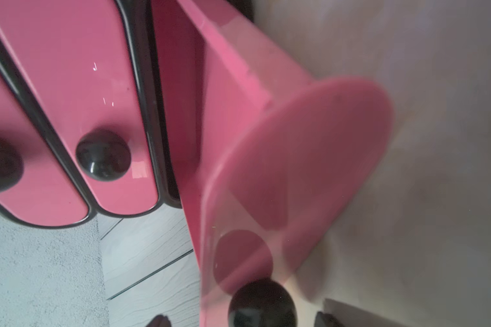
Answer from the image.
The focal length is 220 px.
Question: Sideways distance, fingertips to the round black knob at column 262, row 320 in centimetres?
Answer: 0.6 centimeters to the right.

